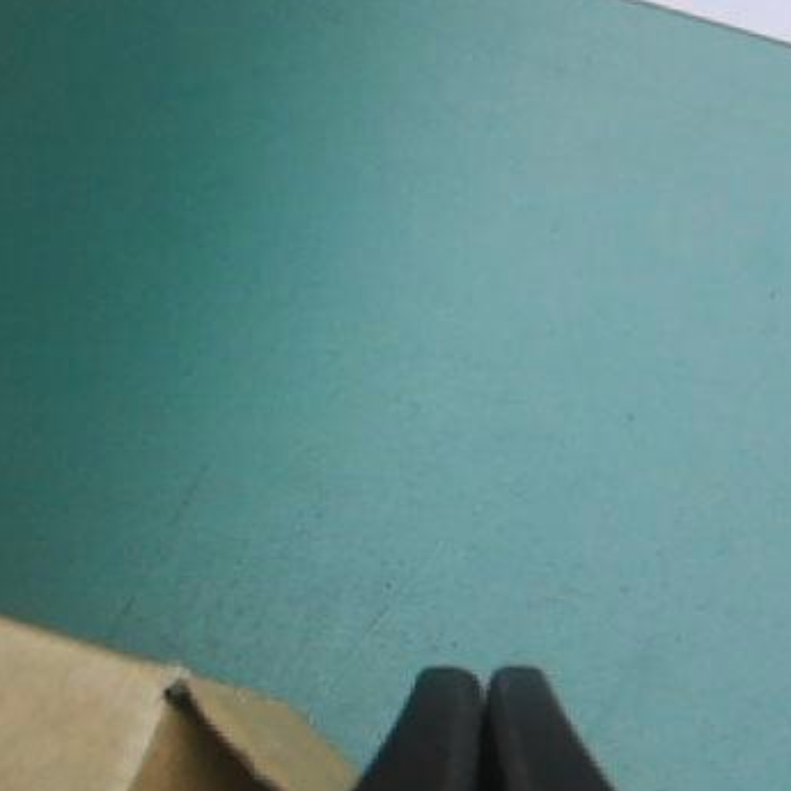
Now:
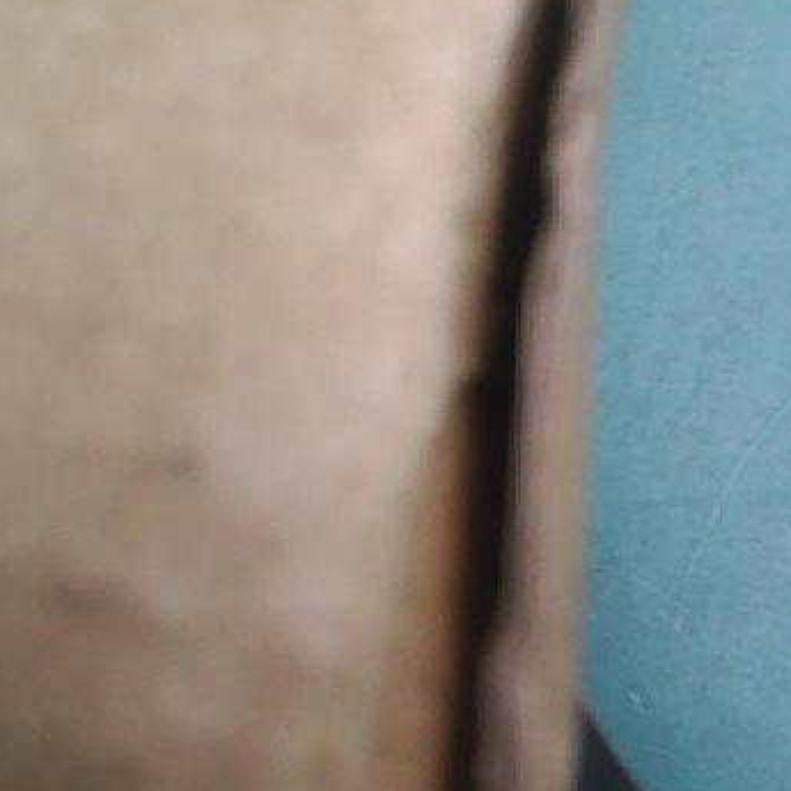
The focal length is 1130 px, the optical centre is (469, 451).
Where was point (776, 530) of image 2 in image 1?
[356, 725]
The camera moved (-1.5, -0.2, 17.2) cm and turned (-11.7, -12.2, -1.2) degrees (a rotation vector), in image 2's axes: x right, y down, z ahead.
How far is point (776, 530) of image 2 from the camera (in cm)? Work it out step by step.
Match in image 1: (356, 725)
Lens distortion: small
Without the rotation = (356, 725) rotated by (11.7, 12.2, 1.2) degrees = (595, 489)
Shift in x = 595 - 776 = -181 px
Pixels from centre = 595 - 469 = 126 px
Depth = (focal length × move right - pixels from centre × move ahead) / shift = (1130 × (-1.5) - 126 × 17.2) / (-181) = (-1695 - 2167.2) / (-181) = -3862.2 / (-181) = 21.3 cm
